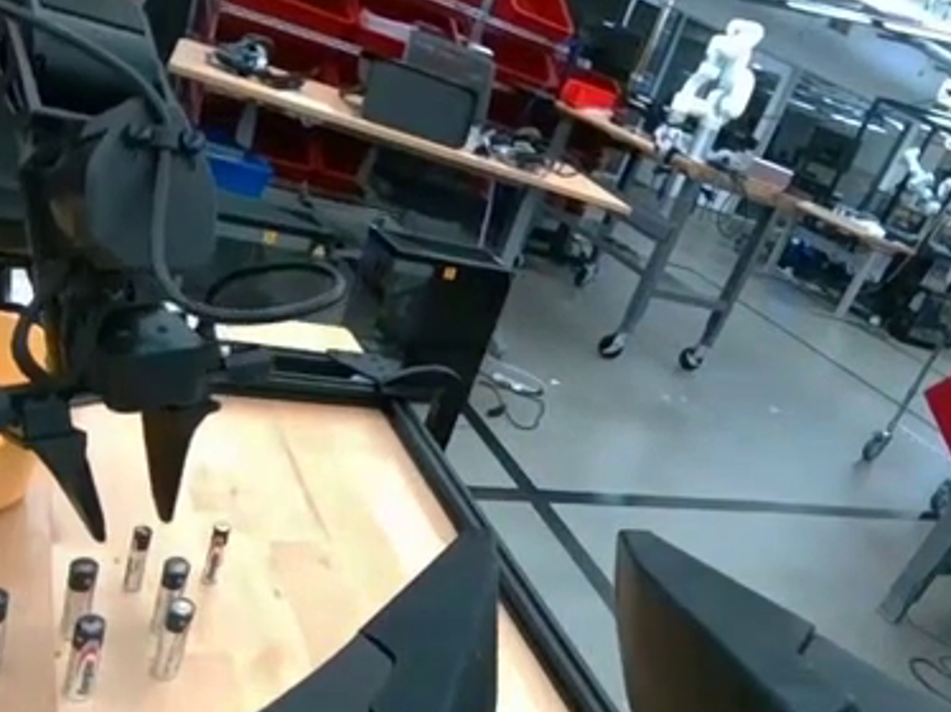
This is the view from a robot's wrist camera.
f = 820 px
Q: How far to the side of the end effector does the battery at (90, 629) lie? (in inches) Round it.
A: left: 8 inches
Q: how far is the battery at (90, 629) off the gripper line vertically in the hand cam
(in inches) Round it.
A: down: 7 inches
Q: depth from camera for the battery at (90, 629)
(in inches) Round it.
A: approximately 15 inches
